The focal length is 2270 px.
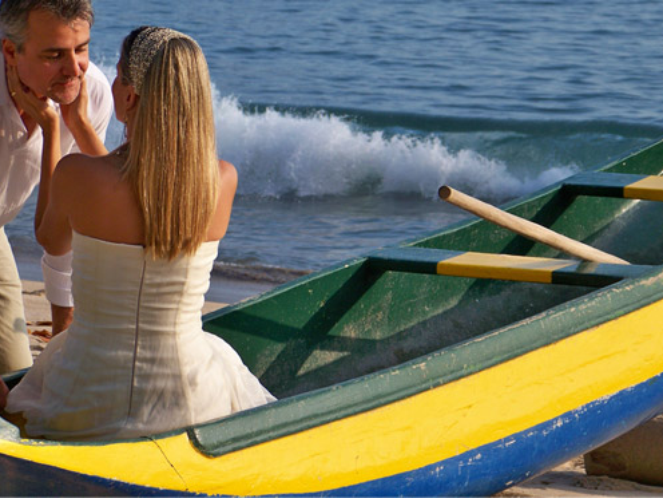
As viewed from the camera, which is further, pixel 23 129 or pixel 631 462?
pixel 631 462

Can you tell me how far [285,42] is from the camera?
40.1 meters

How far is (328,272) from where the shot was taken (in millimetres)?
8734

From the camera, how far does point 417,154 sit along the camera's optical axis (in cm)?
2670

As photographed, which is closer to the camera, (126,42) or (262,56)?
(126,42)

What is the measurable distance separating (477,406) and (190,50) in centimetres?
170

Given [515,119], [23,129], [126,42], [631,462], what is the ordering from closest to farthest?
[126,42]
[23,129]
[631,462]
[515,119]

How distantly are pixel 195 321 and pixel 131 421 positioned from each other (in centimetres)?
34

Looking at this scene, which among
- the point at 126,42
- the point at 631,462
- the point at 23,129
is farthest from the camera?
the point at 631,462

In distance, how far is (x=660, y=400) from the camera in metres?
8.22

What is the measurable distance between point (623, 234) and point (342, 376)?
126 inches

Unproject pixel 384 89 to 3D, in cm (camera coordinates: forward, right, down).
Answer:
(3294, 77, -232)

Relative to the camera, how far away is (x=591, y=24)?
38081 millimetres

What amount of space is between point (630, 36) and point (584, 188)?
85.2 ft

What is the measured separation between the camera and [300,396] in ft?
19.6

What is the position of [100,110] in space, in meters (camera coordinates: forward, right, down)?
(7.16, -0.73, -0.44)

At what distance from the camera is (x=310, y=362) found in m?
8.68

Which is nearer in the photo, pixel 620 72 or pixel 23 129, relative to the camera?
pixel 23 129

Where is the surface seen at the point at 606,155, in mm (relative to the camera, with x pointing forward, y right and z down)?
(26459, 3200, -1082)

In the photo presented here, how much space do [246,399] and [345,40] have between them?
3326cm

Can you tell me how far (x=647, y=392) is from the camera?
800cm

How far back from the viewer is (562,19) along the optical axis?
3927 cm

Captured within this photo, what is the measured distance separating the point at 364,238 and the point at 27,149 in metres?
12.4
